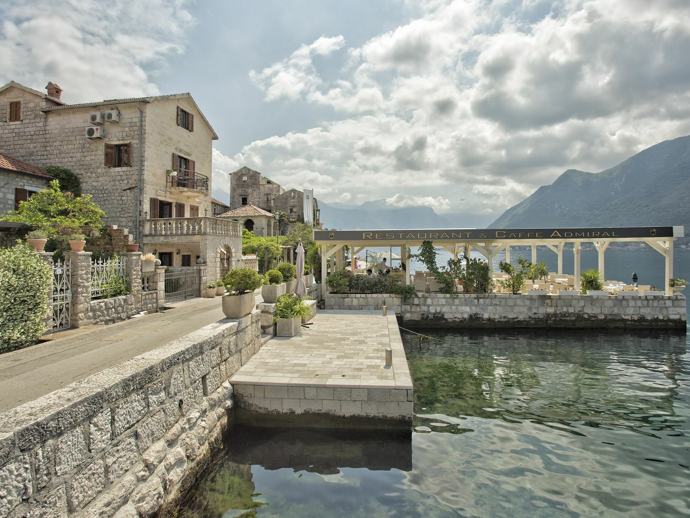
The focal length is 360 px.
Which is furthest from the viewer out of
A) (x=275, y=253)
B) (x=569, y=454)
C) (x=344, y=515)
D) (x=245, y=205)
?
(x=245, y=205)

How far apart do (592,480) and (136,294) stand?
40.0 ft

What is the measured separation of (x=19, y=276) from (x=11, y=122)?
19079 millimetres

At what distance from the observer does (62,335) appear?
28.1ft

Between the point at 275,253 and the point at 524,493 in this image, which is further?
the point at 275,253

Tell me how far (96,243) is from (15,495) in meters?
16.0

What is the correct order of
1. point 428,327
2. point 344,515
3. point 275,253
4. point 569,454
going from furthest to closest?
point 275,253, point 428,327, point 569,454, point 344,515

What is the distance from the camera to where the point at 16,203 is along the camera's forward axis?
16.7 metres

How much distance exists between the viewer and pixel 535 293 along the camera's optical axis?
16964mm

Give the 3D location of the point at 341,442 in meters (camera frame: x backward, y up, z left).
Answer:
(-7.02, -3.56, 0.05)

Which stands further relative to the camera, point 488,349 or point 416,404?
point 488,349

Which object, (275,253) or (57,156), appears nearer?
(57,156)

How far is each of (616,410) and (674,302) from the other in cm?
1188

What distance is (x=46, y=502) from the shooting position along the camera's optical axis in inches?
135

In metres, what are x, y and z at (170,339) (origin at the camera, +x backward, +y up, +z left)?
(-8.06, -1.77, 3.81)

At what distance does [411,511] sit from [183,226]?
1660 centimetres

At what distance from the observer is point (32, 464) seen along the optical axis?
329 cm

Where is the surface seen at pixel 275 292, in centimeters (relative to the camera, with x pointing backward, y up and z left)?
(-1149, -105, 216)

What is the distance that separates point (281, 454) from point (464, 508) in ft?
10.8

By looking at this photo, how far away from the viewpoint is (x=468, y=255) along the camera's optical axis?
719 inches

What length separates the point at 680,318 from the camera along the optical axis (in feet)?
53.4

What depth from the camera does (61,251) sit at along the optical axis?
12964 mm

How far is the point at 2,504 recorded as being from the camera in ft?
9.84
